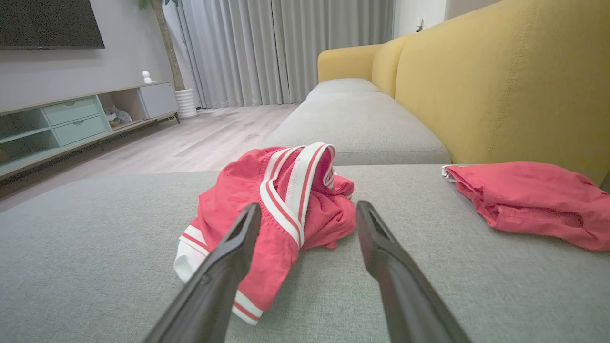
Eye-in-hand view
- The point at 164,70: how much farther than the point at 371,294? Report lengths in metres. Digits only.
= 2.87
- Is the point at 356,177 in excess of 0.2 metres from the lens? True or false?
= true
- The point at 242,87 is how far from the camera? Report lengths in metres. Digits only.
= 3.64
